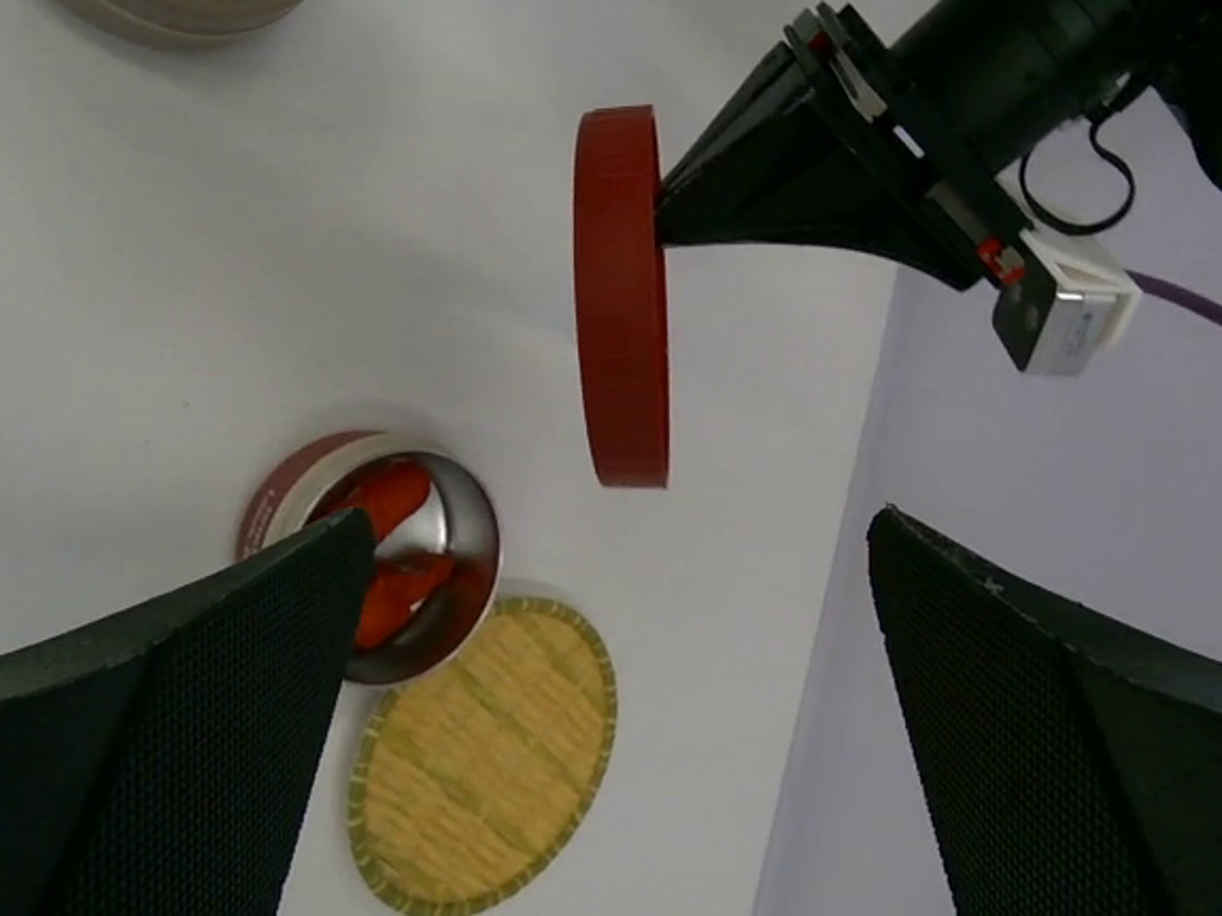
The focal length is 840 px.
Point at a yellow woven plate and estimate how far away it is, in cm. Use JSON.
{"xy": [485, 757], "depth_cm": 47.3}
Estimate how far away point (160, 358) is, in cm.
34.3
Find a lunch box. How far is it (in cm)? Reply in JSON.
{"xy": [426, 530], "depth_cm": 42.8}
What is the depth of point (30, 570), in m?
0.317
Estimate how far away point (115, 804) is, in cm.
7.7
